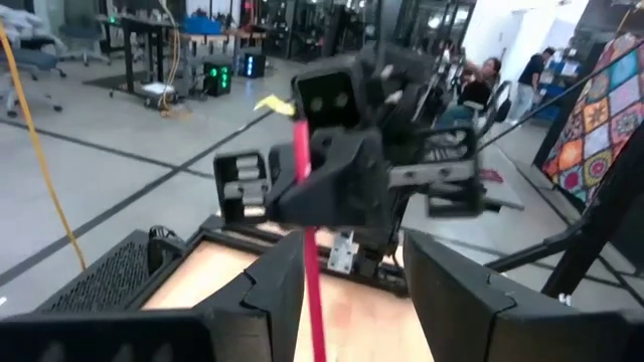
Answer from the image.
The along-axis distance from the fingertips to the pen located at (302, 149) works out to 6.0 centimetres.
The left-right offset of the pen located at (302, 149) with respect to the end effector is 2.1 centimetres to the left.
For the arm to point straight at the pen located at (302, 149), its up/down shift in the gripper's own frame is 1.7 centimetres up.
